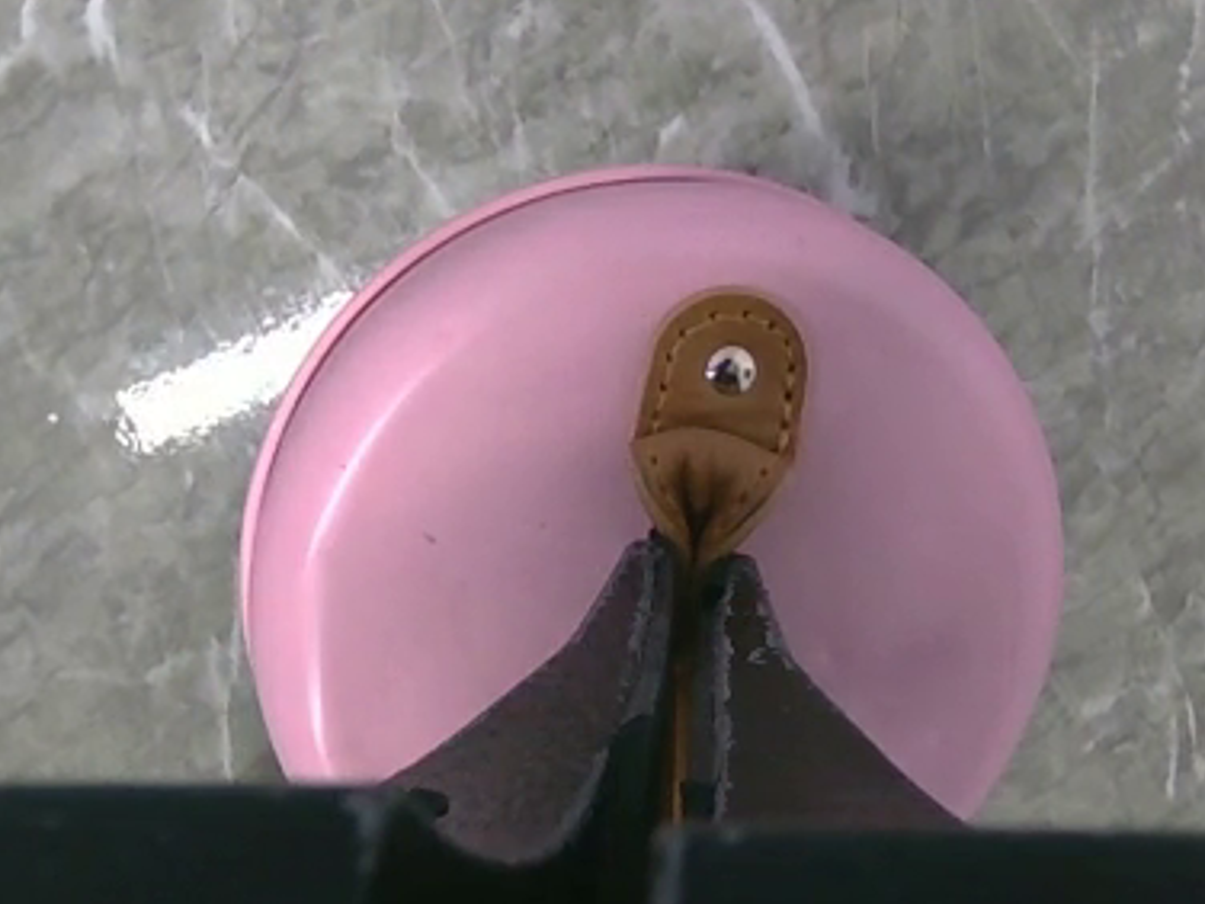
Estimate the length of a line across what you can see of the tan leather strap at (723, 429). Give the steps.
Actual span ~ 1.8 cm
Edges: (642, 413), (796, 444)
Span in the image = sqrt((796 - 642)**2 + (444 - 413)**2) = 157 px
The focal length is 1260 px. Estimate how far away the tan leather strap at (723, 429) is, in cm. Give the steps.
Depth = focal length * actual span / span in the image = 1260 * 1.8 / 157 = 14.4 cm
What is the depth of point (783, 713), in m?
0.09
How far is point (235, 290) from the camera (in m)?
0.31
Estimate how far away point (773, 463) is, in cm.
14.7
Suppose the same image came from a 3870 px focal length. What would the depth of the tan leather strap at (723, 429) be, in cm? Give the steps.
Depth = focal length * actual span / span in the image = 3870 * 1.8 / 157 = 44.4 cm
